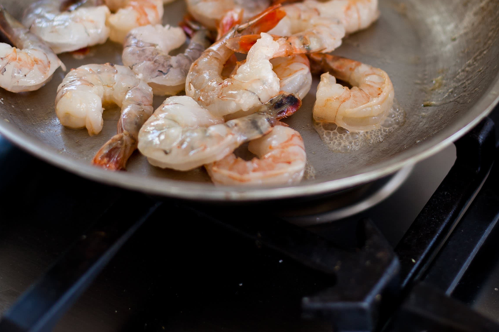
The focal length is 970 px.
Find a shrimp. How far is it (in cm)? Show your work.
Position in the image: (203, 131)
Opposite edges: (138, 145), (297, 108)
Apparent size = sqrt((297 - 138)**2 + (145 - 108)**2) = 163 px
Actual size ~ 7.5 cm
Depth = focal length * actual size / apparent size = 970 * 7.5 / 163 = 44.6 cm
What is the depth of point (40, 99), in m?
0.500
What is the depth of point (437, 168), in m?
0.501
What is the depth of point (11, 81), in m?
0.484
